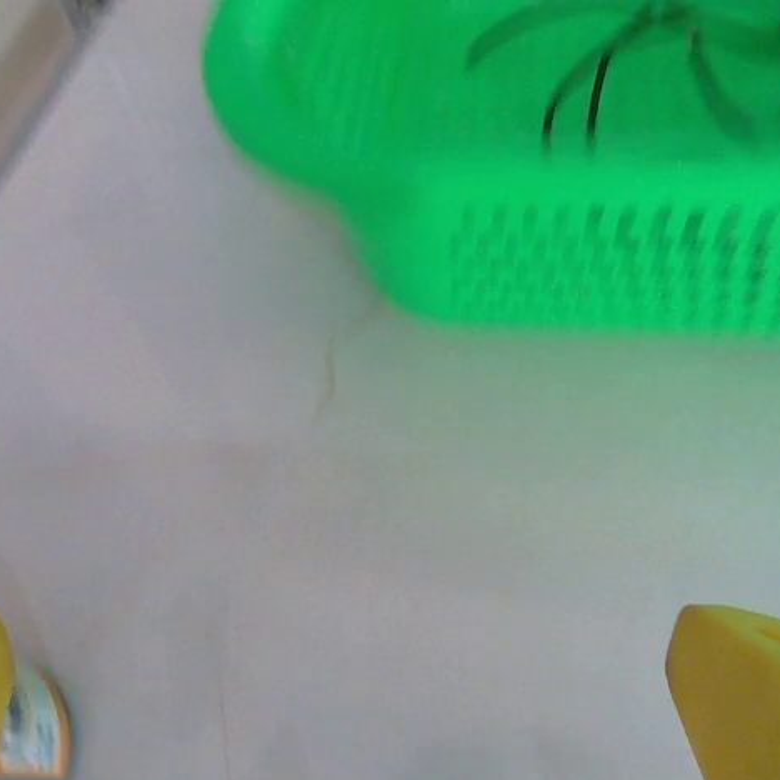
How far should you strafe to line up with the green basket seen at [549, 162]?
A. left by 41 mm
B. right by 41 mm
B. right by 41 mm

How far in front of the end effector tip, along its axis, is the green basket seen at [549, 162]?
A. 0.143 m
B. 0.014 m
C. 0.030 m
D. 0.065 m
D. 0.065 m

